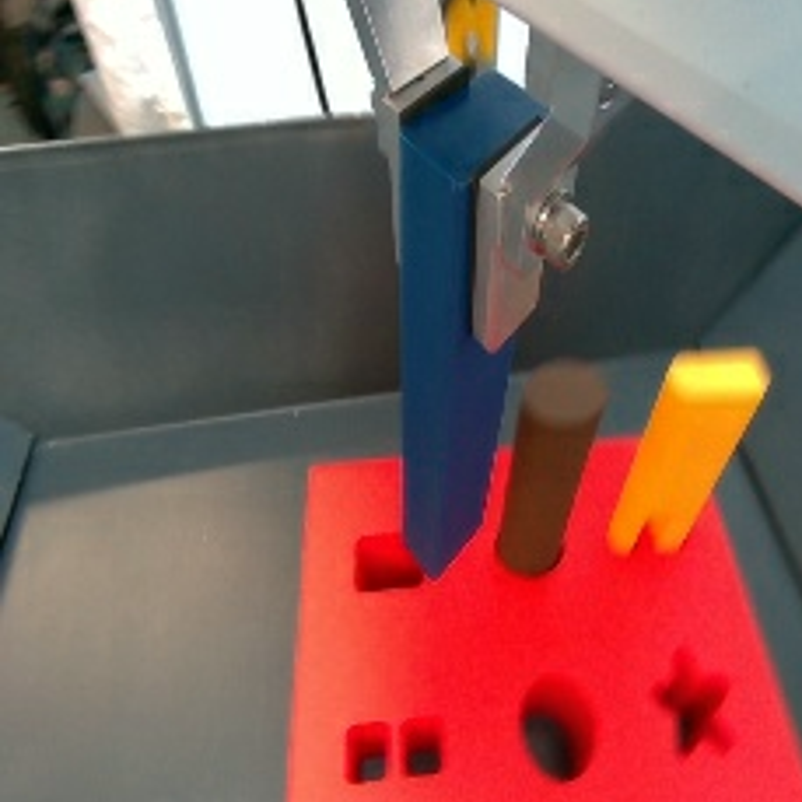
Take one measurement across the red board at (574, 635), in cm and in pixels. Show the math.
True size ≈ 23.0 cm
Edge pixels: (299, 635), (758, 635)
Apparent size = 758 - 299 = 459 px
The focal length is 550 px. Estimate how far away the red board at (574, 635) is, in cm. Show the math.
Depth = focal length × true size / apparent size = 550 × 23.0 / 459 = 27.6 cm
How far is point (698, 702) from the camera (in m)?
0.269
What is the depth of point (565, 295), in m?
0.395
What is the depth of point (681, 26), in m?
0.069
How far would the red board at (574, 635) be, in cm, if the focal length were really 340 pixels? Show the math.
Depth = focal length × true size / apparent size = 340 × 23.0 / 459 = 17.0 cm
